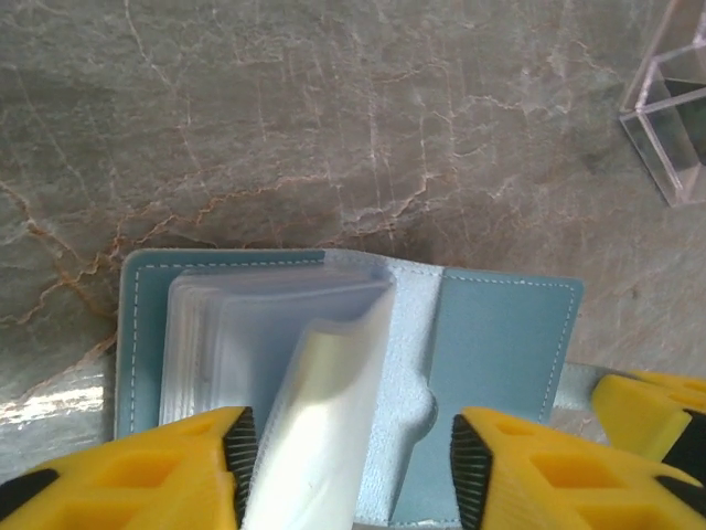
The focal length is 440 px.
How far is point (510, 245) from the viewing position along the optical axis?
0.636ft

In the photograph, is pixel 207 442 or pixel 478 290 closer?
pixel 207 442

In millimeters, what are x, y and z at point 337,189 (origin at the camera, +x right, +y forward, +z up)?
(-3, 136, 24)

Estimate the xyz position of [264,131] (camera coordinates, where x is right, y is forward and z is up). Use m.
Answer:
(-0.023, 0.119, 0.037)

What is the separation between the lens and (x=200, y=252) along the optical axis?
0.114m

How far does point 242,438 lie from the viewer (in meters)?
0.085

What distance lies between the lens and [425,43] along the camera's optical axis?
0.141m

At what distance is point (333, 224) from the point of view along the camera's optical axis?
0.139 metres

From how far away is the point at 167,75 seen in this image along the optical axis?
0.103 metres

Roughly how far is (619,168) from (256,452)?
233 millimetres

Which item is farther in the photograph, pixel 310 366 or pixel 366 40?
pixel 366 40

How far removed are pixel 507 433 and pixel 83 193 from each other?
0.103 meters

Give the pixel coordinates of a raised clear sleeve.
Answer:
(331, 364)

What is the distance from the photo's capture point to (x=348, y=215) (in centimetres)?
14.1

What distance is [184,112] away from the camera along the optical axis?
0.107 metres

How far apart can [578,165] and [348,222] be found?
0.442ft

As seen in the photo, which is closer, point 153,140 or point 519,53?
point 153,140

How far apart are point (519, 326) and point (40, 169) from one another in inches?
5.72
